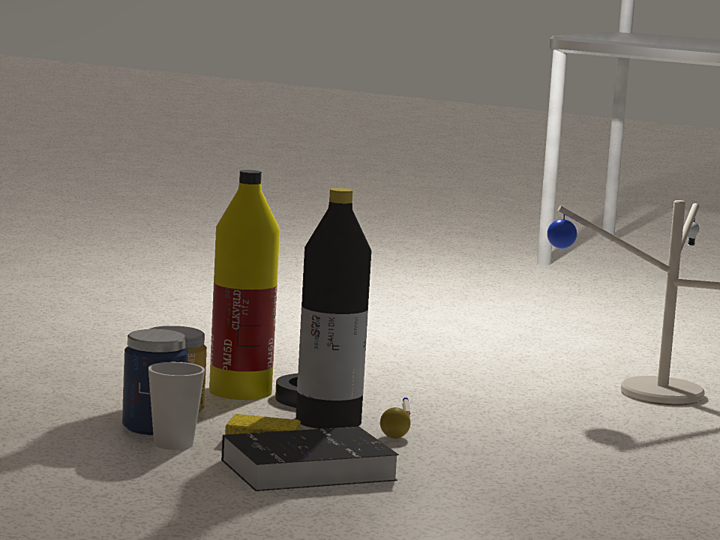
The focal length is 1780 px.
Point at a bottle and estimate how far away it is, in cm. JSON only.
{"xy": [244, 295], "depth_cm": 241.5}
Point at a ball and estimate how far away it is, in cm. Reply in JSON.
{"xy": [395, 422], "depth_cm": 227.8}
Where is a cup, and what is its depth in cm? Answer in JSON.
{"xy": [175, 403], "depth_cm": 217.5}
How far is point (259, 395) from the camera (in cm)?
245.1
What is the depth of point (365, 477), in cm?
210.5
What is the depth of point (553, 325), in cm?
303.8
